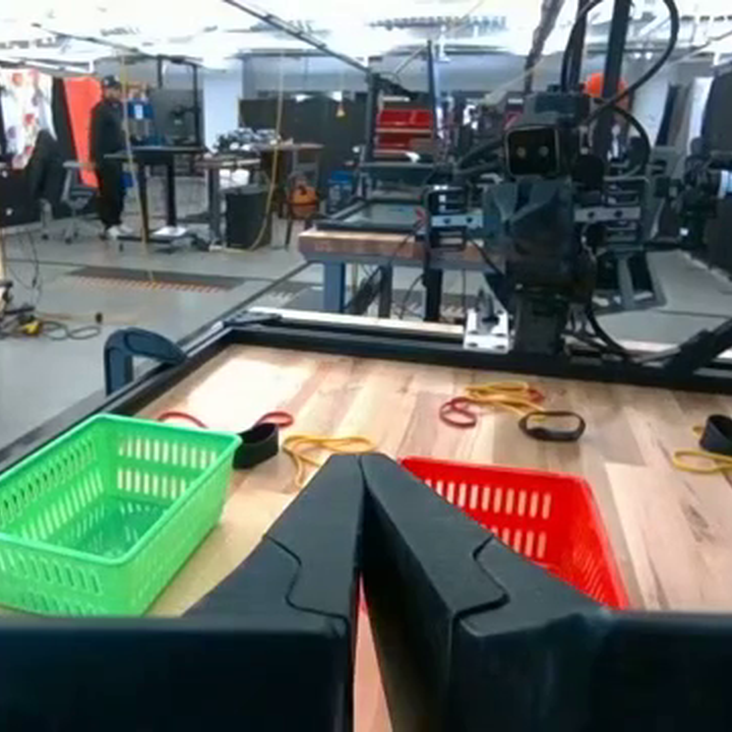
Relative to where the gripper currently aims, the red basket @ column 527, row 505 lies 12 cm to the right and 16 cm down.
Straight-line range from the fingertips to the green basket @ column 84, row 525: 37 cm.
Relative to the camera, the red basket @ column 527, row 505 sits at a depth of 40 cm.
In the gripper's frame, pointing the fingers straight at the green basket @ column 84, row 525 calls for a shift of 15 cm to the left and 19 cm down.
